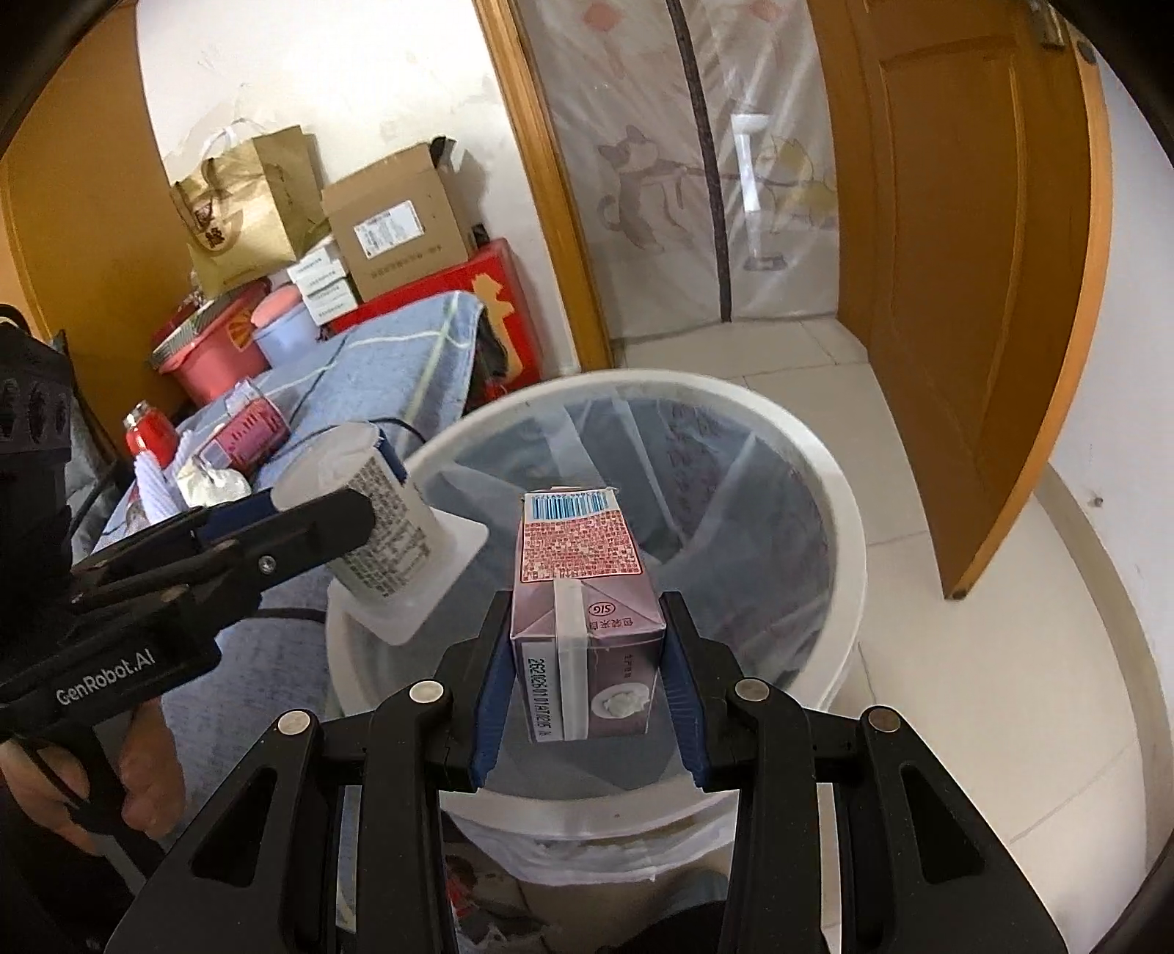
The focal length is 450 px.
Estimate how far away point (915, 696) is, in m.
0.50
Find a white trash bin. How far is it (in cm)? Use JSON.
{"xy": [743, 518], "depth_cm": 25.1}
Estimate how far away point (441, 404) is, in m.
0.36
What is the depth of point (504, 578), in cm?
29.2
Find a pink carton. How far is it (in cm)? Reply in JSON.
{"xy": [588, 624], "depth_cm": 10.2}
